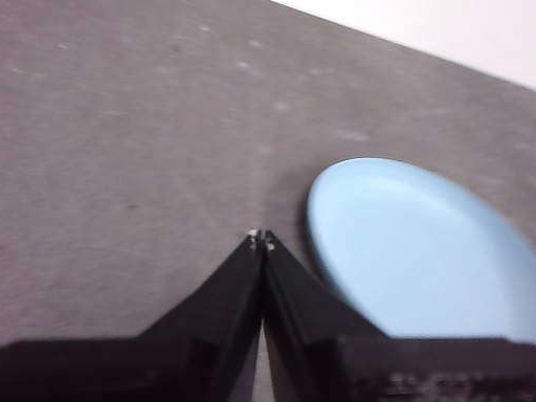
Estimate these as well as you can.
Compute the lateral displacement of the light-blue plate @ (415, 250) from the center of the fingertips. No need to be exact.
right by 12 cm
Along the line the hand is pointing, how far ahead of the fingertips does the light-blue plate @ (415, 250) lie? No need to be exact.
20 cm
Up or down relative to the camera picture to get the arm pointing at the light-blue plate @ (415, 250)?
down
